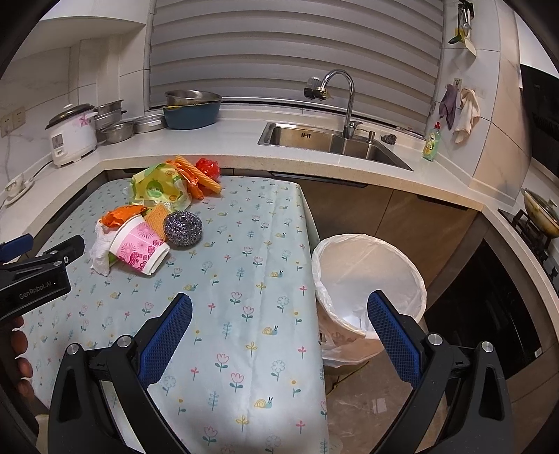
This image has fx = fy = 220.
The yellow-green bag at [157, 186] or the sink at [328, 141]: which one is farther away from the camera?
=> The farther one is the sink.
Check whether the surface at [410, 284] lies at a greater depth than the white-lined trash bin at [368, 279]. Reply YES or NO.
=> NO.
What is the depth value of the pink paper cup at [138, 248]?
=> I'd estimate 0.292 metres.
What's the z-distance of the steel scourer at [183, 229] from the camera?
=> Somewhere near 0.348 metres.
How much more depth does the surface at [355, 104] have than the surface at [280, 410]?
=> 0.784 metres more distance.
